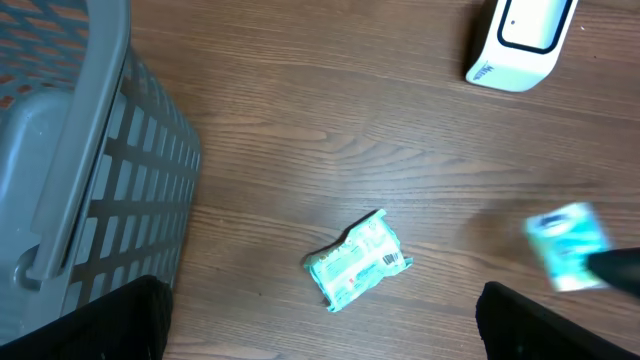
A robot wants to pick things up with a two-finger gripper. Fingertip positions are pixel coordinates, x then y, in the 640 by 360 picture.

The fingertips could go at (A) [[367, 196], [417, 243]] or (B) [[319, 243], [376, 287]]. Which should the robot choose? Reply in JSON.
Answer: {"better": "B", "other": "off_balance"}

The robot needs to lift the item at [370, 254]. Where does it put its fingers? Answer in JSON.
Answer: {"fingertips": [[338, 226], [374, 290]]}

